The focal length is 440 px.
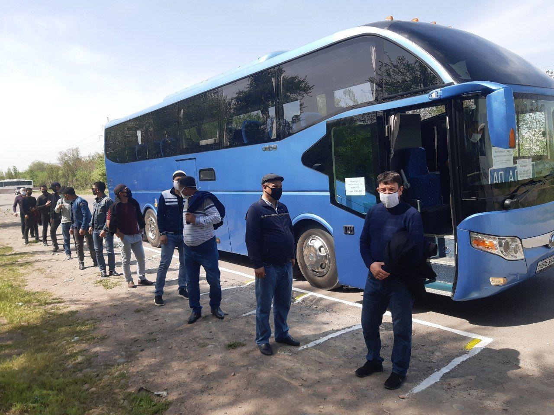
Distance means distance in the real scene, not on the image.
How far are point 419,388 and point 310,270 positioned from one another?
3467mm

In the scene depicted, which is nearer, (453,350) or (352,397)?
(352,397)

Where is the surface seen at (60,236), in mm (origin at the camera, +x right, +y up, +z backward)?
(-8206, -1109, -16703)

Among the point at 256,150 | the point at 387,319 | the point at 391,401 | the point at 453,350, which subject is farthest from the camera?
the point at 256,150

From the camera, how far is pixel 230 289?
732cm

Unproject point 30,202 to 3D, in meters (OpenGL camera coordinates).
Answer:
(-8.36, 0.15, -14.90)

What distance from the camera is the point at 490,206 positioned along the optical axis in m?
4.77

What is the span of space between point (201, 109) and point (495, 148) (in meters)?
6.33

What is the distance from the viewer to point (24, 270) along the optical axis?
1020 centimetres

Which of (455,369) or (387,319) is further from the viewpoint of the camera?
(387,319)

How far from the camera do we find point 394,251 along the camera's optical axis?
11.6 feet

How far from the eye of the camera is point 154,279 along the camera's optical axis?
8500 millimetres

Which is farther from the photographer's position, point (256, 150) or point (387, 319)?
point (256, 150)

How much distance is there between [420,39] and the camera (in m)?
5.33

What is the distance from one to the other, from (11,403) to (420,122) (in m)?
5.51

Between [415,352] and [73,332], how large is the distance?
421 cm

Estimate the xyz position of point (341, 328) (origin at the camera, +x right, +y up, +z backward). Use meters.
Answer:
(0.76, -1.44, -5.21)

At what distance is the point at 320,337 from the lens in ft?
16.3

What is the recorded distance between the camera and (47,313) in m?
6.63

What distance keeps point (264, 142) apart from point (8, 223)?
2226 centimetres

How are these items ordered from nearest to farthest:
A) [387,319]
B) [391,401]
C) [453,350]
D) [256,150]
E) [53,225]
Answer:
1. [391,401]
2. [453,350]
3. [387,319]
4. [256,150]
5. [53,225]

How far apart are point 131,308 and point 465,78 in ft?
18.0

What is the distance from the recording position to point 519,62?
19.0 ft
